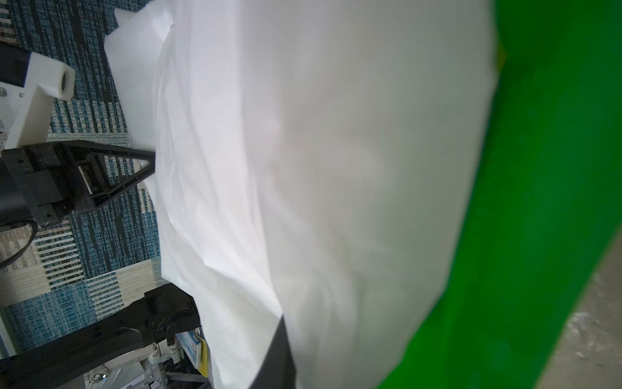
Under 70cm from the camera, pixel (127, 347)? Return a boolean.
True
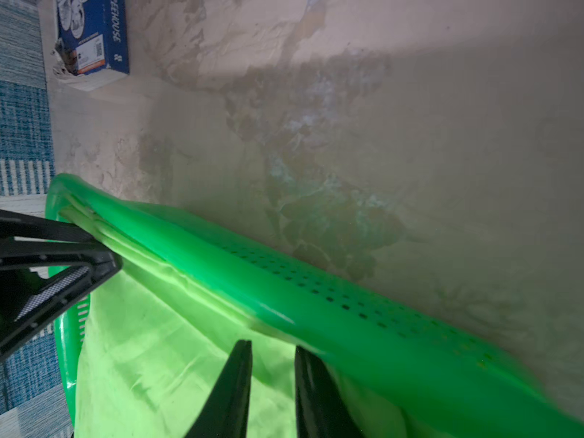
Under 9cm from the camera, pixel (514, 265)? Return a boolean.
False
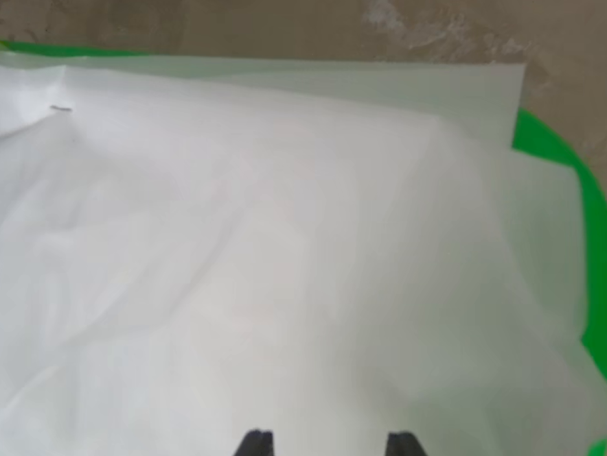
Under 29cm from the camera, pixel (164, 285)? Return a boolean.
True
